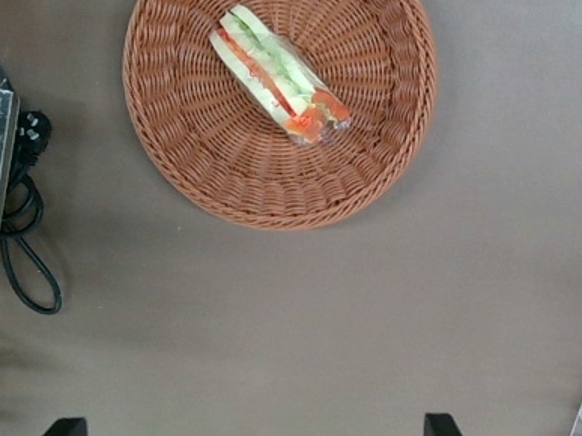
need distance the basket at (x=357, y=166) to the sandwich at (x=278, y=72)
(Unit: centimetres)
12.6
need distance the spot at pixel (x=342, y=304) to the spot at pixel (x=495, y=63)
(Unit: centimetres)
30.8
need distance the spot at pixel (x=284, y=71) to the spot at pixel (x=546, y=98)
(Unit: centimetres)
27.4
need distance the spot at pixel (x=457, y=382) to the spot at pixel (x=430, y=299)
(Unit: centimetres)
11.0
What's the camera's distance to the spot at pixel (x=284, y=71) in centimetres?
53.9
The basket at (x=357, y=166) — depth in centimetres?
59.3
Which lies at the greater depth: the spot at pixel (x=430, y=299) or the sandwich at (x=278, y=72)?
spot at pixel (x=430, y=299)
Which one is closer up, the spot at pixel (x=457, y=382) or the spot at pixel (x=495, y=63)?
spot at pixel (x=495, y=63)
